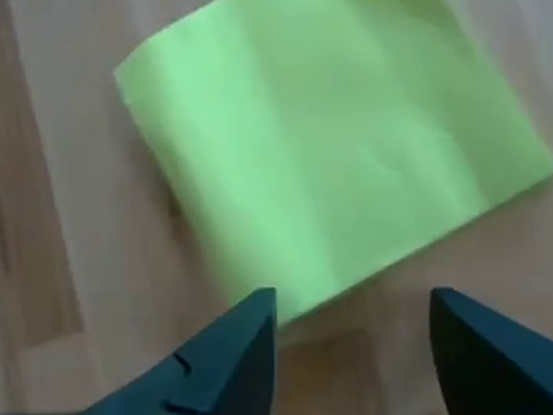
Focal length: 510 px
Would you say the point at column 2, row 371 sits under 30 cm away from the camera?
Yep
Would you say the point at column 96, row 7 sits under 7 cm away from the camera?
Nope
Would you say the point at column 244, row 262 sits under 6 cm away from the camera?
Nope
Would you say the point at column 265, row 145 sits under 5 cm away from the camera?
Nope
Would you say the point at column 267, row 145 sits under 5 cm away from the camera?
Nope
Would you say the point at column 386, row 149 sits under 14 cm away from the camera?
Yep
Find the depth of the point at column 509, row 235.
10.1 cm
